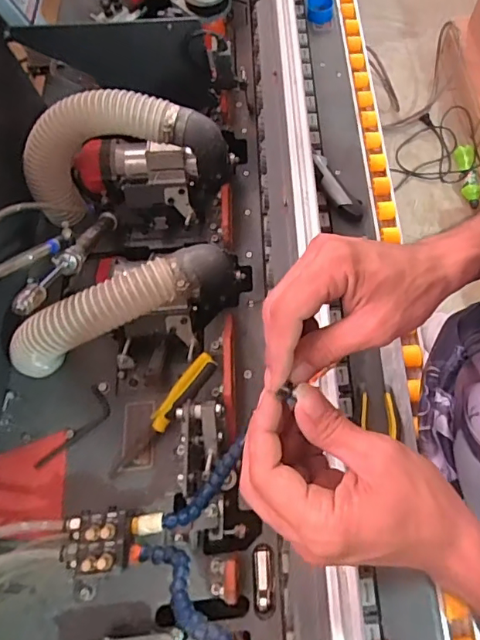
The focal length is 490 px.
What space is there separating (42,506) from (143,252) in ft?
1.052

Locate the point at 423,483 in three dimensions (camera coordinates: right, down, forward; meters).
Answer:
(0.109, 0.091, 0.292)

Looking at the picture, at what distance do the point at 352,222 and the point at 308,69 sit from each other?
1.037 ft

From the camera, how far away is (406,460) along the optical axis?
294 millimetres

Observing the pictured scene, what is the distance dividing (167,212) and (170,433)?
286 mm

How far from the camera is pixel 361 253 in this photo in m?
0.291

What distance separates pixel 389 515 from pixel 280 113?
514 mm

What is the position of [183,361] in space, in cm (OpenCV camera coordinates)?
(-6.9, 4.4, 69.4)

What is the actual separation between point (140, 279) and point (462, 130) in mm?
1363

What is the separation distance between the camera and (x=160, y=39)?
0.622m

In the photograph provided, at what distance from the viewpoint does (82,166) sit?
27.00 inches

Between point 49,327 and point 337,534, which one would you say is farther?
point 49,327

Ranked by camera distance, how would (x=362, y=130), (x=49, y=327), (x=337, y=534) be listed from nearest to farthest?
(x=337, y=534) → (x=49, y=327) → (x=362, y=130)

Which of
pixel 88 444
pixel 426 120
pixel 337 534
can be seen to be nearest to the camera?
pixel 337 534

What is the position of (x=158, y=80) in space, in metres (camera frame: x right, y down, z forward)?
(-0.121, -0.362, 0.700)

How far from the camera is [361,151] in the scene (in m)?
0.728

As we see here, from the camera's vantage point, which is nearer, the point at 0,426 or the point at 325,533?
the point at 325,533

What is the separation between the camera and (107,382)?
67.2cm

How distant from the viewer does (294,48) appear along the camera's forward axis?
658mm

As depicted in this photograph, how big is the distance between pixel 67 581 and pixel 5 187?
495 mm

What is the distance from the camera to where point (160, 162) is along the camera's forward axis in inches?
26.46

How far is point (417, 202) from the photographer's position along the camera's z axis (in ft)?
4.744

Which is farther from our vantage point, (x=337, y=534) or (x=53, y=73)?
(x=53, y=73)
